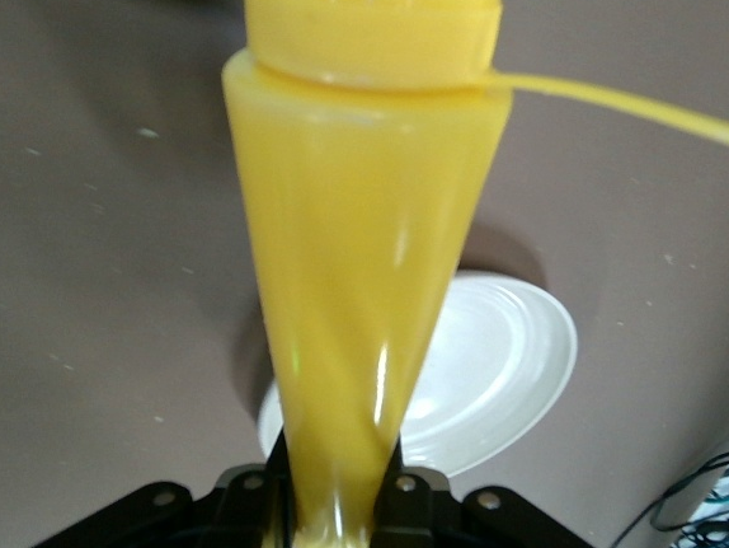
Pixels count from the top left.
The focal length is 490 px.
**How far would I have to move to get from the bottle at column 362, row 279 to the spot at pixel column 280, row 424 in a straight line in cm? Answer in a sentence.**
My estimate is 17.8 cm.

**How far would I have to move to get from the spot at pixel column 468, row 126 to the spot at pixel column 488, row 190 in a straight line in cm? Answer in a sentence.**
My estimate is 6.5 cm.

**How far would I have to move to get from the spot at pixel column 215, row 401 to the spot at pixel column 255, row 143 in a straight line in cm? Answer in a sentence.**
My estimate is 20.1 cm.

